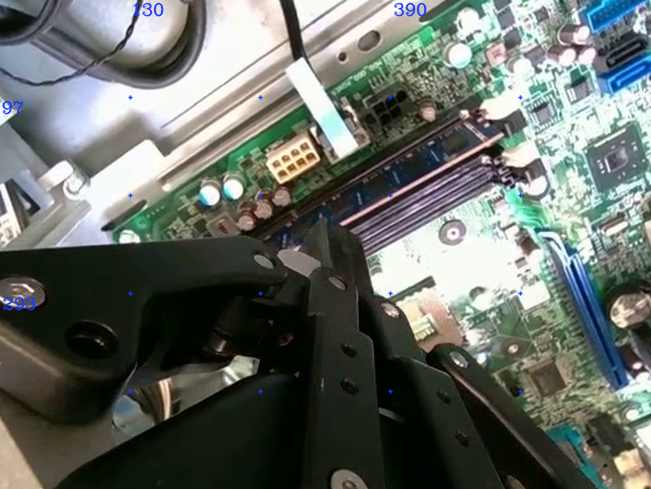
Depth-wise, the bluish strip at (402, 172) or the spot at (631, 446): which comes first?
The nearer to the camera, of the bluish strip at (402, 172) and the spot at (631, 446), is the bluish strip at (402, 172).

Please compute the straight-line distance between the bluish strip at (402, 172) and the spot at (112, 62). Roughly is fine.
As the crow flies, the bluish strip at (402, 172) to the spot at (112, 62) is 5 inches.

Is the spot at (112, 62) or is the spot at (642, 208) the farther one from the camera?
Of the spot at (112, 62) and the spot at (642, 208), the one with the larger depth is the spot at (642, 208).

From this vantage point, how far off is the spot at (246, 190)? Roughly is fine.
The spot at (246, 190) lies at roughly 8 inches from the camera.

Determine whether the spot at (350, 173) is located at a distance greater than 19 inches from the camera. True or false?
false

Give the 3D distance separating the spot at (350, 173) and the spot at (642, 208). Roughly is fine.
The spot at (350, 173) and the spot at (642, 208) are 5 inches apart.

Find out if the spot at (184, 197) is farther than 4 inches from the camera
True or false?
true

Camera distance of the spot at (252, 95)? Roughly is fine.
The spot at (252, 95) is at a depth of 8 inches.

